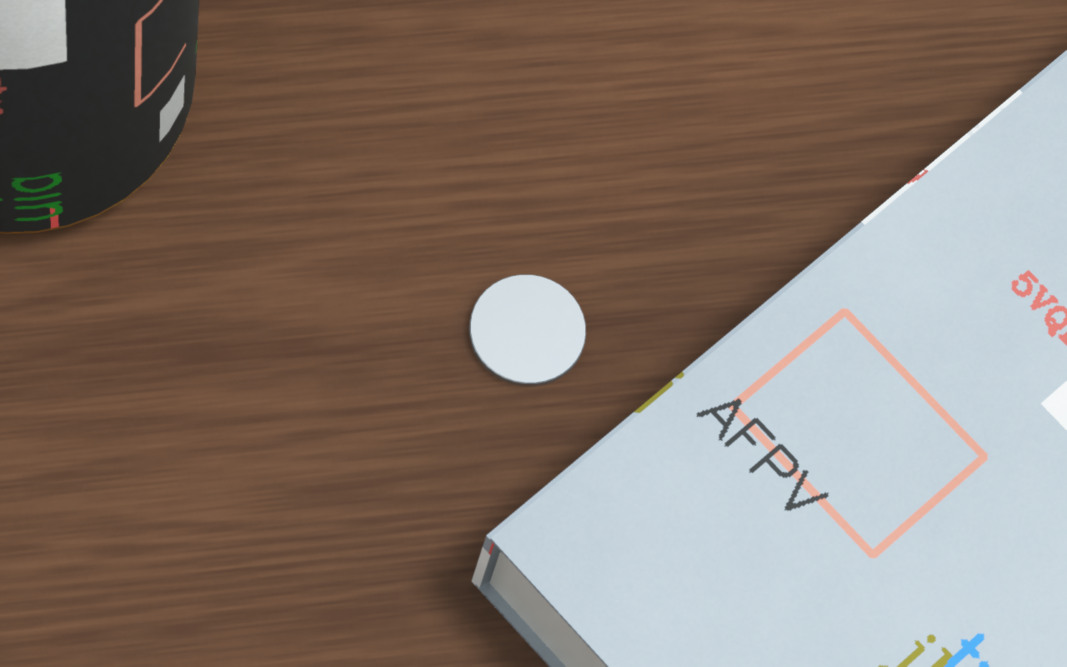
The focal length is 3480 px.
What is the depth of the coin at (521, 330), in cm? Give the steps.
Physical size ~ 2.1 cm
Opposite edges: (469, 330), (585, 330)
Size in the image = 585 - 469 = 116 px
Distance from the camera = focal length * physical size / size in the image = 3480 * 2.1 / 116 = 63.0 cm
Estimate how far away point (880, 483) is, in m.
0.609
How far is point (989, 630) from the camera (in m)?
0.602
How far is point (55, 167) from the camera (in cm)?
60.6
